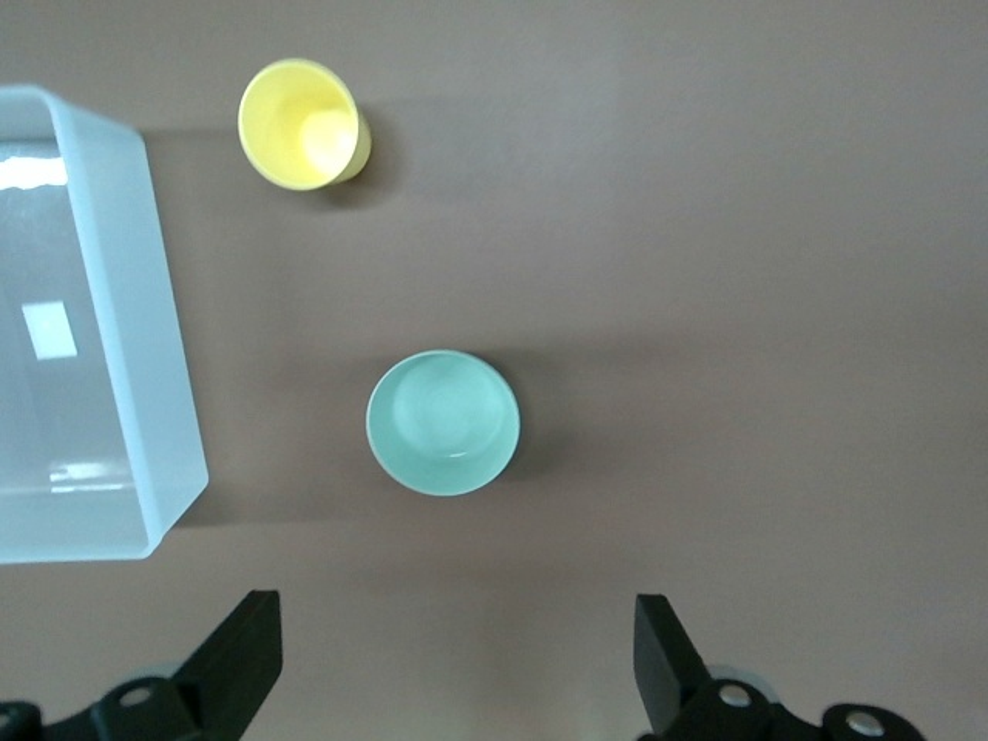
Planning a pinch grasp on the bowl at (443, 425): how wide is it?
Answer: Something like 4.9in.
